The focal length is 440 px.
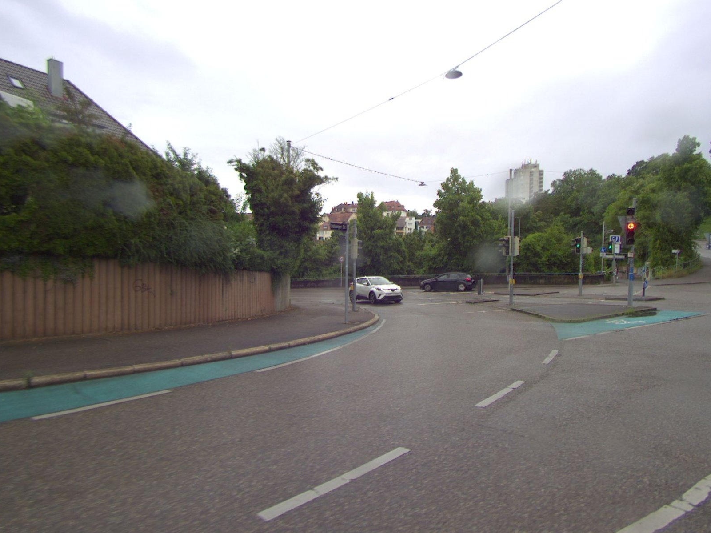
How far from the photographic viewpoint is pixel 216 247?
12222 millimetres

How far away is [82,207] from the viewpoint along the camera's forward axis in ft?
28.7

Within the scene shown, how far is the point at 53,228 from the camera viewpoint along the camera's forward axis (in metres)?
8.40

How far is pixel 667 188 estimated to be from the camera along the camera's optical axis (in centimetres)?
4021

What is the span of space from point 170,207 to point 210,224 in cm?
158

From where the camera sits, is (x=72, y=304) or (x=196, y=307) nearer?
(x=72, y=304)

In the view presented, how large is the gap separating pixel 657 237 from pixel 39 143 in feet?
144

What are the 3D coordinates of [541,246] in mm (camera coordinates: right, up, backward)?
(15271, 1573, -36144)

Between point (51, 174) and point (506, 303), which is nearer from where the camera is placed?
point (51, 174)

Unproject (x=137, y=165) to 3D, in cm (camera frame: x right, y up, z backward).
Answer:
(-487, 218, -976)

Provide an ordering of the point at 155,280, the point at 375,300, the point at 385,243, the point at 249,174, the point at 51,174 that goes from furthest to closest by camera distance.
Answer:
the point at 385,243, the point at 375,300, the point at 249,174, the point at 155,280, the point at 51,174

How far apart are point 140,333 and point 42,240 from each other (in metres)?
2.72

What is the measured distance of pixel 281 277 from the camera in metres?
17.2

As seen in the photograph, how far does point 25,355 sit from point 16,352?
28cm

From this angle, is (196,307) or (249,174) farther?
(249,174)

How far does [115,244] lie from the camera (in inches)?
376

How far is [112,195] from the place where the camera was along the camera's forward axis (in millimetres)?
9209

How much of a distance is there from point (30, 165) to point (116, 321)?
363cm

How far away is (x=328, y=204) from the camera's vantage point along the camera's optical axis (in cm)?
1310

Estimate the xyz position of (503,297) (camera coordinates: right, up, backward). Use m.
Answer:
(7.85, -1.58, -23.26)

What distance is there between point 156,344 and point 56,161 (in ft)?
12.6

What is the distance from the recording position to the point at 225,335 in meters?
9.94

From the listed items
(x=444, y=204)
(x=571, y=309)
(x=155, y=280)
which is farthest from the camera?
(x=444, y=204)
